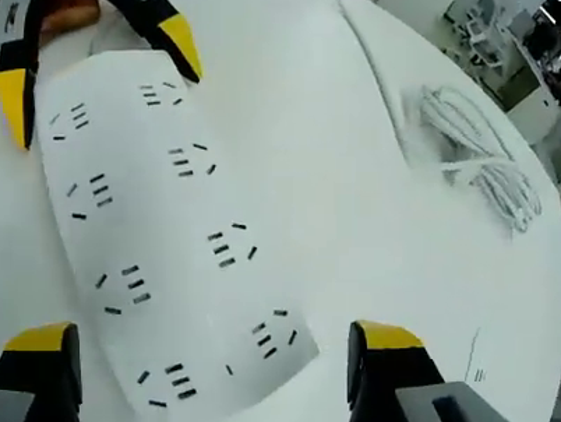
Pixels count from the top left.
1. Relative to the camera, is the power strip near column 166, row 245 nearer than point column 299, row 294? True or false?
true
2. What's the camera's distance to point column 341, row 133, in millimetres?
223 millimetres
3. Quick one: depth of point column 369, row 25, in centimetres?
32.8 centimetres
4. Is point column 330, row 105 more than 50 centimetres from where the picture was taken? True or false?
false
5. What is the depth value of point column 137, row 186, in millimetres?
116 millimetres
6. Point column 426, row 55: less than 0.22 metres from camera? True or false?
false
